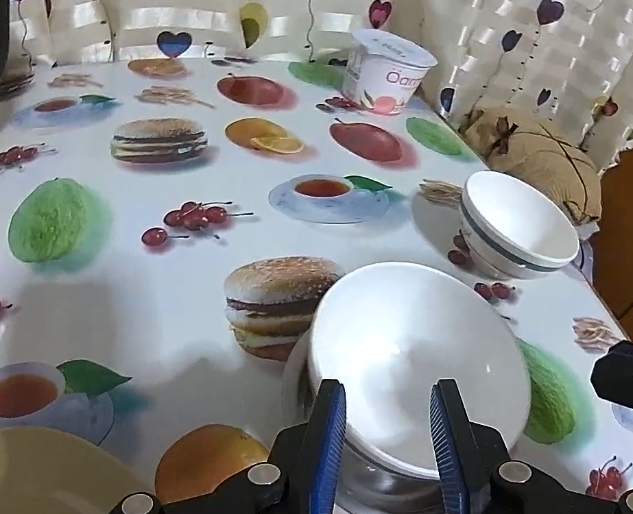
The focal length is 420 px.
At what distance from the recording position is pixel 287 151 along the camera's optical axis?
0.40 metres

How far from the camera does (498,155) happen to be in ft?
2.23

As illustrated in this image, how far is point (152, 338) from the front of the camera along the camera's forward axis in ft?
0.77

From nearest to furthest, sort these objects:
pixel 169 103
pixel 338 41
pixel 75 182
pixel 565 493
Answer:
1. pixel 565 493
2. pixel 75 182
3. pixel 169 103
4. pixel 338 41

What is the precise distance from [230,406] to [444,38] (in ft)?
1.77

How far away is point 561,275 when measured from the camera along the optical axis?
0.37 m

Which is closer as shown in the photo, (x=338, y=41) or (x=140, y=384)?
(x=140, y=384)

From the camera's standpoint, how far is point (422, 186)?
0.42 meters

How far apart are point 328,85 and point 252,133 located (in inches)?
7.58

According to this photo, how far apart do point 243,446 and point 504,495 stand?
167 mm

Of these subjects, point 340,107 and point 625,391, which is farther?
point 340,107

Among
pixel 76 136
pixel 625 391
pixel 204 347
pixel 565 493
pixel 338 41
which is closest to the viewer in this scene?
pixel 565 493

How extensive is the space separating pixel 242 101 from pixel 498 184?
29.5 cm

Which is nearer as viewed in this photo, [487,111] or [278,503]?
[278,503]

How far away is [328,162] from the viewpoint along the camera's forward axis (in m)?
0.41

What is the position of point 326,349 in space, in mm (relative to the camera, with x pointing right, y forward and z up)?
(4, 181, -40)

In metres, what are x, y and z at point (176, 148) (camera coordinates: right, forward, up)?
(-0.132, 0.369, 0.101)

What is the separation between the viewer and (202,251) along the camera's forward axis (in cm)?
29.1

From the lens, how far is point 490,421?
172 millimetres

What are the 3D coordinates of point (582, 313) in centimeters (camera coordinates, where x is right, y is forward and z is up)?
(25.0, 34.0, -5.1)

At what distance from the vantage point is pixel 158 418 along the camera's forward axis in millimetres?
203

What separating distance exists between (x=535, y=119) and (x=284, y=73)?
0.53m

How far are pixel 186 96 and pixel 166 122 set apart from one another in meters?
0.06
